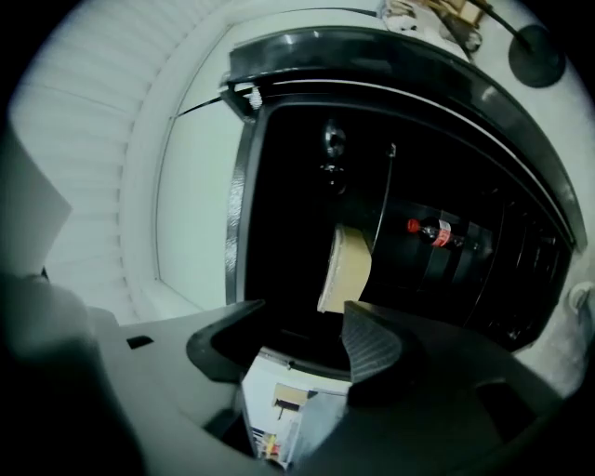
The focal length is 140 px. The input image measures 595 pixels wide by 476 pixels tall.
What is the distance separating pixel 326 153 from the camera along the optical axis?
0.166m

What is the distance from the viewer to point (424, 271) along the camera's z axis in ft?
1.169

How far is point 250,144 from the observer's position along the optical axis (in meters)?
0.135

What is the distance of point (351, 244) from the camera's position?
0.561ft

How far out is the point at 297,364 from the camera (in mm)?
165

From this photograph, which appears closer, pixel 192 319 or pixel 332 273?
pixel 192 319

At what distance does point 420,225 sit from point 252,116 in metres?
0.357

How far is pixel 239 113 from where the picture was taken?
5.06 inches

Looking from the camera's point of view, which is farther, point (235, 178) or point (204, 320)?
point (235, 178)

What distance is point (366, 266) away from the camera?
159 millimetres

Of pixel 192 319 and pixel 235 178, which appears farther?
pixel 235 178

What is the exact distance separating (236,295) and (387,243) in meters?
0.403

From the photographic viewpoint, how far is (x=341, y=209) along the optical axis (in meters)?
0.366

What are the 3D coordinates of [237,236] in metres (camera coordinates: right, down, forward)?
(-0.073, 0.001, 0.155)

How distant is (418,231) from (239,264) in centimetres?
34.9

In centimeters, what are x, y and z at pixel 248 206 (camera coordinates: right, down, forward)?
(-5.6, -3.1, 14.6)

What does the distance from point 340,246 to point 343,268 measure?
26 millimetres

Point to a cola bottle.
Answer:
[437, 233]
